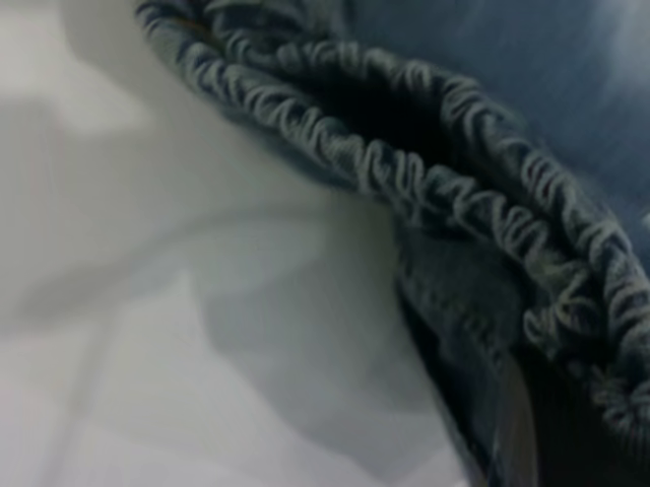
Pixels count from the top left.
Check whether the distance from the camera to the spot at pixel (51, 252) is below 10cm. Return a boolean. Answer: false
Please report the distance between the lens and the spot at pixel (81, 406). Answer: ~20.9cm
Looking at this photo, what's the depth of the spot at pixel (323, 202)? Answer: ~23.8cm
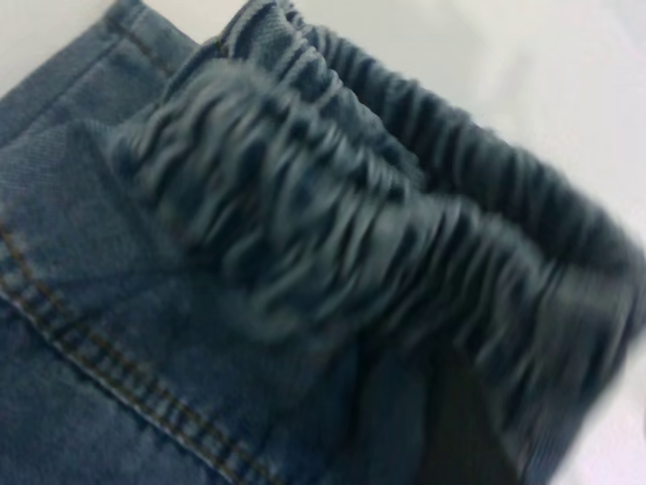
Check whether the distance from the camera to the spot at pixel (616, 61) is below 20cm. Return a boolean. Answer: false
